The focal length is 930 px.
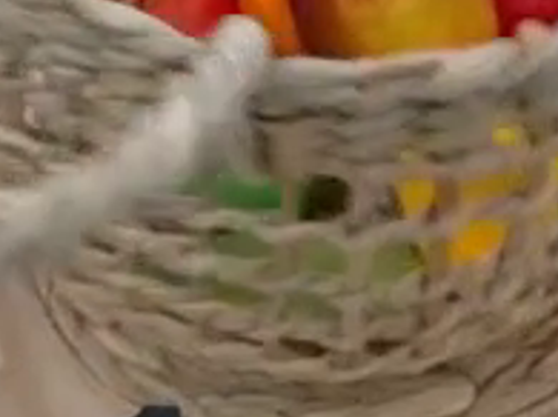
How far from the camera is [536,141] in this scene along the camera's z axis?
223 millimetres

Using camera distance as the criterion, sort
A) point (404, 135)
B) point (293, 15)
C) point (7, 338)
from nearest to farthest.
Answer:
point (404, 135), point (293, 15), point (7, 338)

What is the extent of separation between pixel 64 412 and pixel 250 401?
0.099 m

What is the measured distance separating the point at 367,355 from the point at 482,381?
91mm

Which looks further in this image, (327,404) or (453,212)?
(327,404)

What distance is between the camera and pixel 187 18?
41.9cm

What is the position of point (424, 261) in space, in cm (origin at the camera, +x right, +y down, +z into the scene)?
(4.1, 1.5, 25.4)

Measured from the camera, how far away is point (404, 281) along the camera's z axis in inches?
10.22

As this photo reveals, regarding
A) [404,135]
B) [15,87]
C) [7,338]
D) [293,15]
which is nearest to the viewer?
[404,135]

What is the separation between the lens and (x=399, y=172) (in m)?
0.223

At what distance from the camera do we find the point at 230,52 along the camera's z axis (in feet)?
0.623

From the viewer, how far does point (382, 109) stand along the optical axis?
0.691 ft

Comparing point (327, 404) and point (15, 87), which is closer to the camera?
point (15, 87)

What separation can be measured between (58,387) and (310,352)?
0.613 ft

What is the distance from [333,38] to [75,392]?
0.700 ft

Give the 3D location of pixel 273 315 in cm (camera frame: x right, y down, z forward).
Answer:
(-0.1, 3.2, 27.9)

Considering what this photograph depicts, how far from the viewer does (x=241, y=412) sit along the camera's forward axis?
1.290 ft

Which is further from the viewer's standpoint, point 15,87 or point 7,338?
point 7,338

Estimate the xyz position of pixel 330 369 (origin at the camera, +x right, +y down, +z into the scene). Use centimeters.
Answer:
(1.7, 5.3, 30.0)

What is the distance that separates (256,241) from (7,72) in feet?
0.285

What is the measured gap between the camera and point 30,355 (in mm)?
463

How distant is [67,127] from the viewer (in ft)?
0.891

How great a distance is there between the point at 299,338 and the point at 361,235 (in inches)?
2.13
